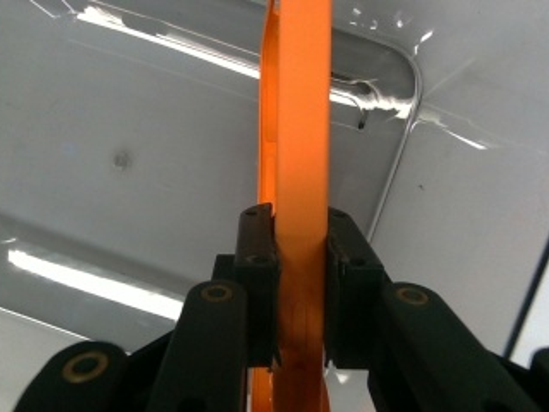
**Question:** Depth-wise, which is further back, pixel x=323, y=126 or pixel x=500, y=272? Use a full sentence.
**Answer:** Looking at pixel x=323, y=126 and pixel x=500, y=272, the one further back is pixel x=500, y=272.

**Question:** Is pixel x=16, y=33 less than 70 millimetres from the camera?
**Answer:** No

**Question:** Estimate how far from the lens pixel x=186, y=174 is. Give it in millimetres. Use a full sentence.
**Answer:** From the look of it, pixel x=186, y=174 is 160 millimetres from the camera.

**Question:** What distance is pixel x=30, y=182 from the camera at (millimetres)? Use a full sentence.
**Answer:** From the viewpoint of this photo, pixel x=30, y=182 is 161 millimetres away.

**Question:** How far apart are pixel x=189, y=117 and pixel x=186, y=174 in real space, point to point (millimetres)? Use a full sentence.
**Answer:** Going straight from pixel x=189, y=117 to pixel x=186, y=174 covers 24 millimetres.

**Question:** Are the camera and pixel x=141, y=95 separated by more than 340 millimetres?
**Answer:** No

